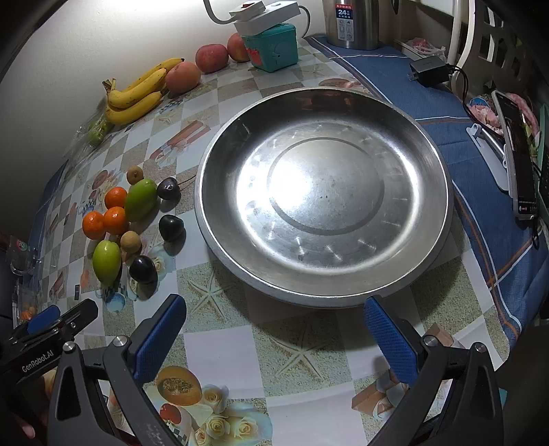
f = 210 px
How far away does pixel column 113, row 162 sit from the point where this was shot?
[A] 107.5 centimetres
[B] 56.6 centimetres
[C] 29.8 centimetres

C

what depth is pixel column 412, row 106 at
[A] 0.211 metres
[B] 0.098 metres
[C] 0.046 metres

A

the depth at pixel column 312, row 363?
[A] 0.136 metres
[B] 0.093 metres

A

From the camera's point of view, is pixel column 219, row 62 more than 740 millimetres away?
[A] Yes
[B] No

B

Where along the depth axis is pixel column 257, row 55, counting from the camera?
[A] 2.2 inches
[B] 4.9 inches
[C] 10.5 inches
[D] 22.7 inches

C

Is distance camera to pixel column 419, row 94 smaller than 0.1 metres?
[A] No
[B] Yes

A

